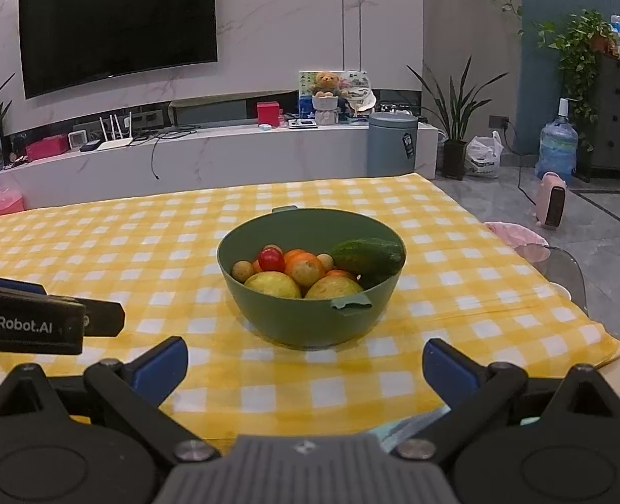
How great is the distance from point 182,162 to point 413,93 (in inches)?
55.39

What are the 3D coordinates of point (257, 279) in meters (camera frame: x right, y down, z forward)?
(-0.052, 0.028, 0.375)

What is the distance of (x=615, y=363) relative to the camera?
0.338m

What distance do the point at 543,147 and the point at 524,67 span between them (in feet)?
1.851

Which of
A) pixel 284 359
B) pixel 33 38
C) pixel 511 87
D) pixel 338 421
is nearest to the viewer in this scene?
pixel 338 421

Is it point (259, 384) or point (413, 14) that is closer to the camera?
point (259, 384)

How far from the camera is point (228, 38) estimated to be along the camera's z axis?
5.891 feet

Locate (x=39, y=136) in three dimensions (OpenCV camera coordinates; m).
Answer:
(-1.709, -0.727, 1.864)

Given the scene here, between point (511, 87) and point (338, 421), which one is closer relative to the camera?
point (338, 421)

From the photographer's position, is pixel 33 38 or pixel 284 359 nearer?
pixel 284 359

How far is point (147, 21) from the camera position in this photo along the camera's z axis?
161.1 centimetres

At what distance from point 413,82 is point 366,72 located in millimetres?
305

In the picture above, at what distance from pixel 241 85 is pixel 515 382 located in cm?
215.0

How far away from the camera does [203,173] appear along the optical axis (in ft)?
6.239

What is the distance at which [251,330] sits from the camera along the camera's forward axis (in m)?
0.397

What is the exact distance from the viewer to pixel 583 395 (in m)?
0.068

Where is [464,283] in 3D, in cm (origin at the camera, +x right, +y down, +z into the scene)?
(20.1, 4.1, 46.3)

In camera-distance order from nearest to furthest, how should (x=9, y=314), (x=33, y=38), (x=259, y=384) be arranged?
(x=9, y=314) < (x=259, y=384) < (x=33, y=38)

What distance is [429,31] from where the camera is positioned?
192.0cm

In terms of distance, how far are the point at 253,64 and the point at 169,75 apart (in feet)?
1.556

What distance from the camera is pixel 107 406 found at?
0.226 feet

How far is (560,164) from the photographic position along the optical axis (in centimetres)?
203.8

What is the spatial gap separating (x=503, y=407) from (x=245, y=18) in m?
2.163
